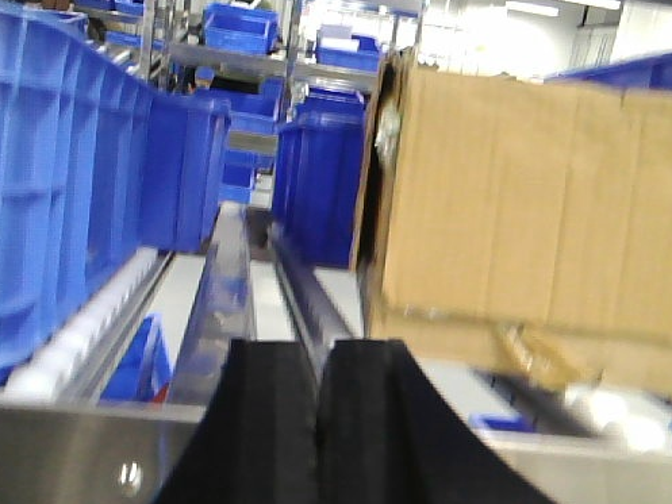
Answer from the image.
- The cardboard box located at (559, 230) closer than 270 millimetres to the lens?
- No
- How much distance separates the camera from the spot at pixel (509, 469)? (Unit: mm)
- Approximately 81 millimetres
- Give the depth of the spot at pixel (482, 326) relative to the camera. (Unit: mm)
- Approximately 428 millimetres
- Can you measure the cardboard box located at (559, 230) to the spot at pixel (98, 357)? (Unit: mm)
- Approximately 291 millimetres
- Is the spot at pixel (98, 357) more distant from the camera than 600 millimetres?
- No
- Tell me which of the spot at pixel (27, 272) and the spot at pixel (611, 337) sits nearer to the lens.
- The spot at pixel (27, 272)
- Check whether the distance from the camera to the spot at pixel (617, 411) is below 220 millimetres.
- No
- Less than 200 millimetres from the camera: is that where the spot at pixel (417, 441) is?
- Yes
